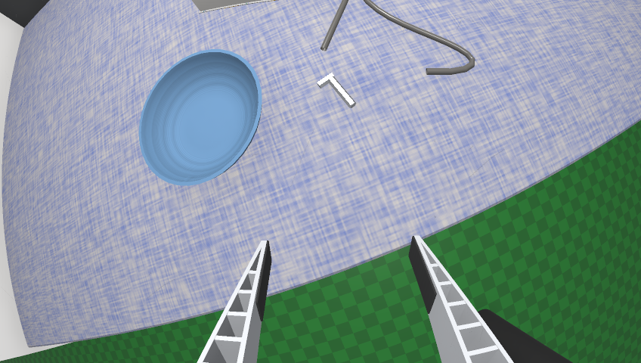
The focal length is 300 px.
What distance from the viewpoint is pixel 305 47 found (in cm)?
25.9

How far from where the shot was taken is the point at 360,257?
223 mm

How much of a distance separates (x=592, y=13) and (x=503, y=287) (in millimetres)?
972

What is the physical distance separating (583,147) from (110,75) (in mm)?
521

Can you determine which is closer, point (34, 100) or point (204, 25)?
point (204, 25)

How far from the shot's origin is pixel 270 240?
23.6 cm

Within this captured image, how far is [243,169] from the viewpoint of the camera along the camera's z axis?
0.817 feet

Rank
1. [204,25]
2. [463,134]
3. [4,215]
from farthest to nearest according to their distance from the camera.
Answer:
1. [4,215]
2. [204,25]
3. [463,134]

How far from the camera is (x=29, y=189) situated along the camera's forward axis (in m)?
0.302

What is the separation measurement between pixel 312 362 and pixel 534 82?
1093 millimetres

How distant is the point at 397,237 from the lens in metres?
0.222

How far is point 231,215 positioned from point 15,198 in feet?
1.364

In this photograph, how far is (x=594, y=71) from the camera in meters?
0.211

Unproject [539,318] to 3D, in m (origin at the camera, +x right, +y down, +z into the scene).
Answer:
(0.836, 0.524, 0.867)

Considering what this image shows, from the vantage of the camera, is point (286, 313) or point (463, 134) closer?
point (463, 134)

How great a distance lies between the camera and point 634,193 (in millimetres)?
851

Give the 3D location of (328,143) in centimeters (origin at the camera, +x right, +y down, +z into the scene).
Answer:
(0.6, -3.0, 24.1)

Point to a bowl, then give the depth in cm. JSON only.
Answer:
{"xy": [200, 117], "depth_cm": 26.0}

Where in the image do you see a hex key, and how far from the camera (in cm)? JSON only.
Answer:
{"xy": [337, 88], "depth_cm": 24.1}
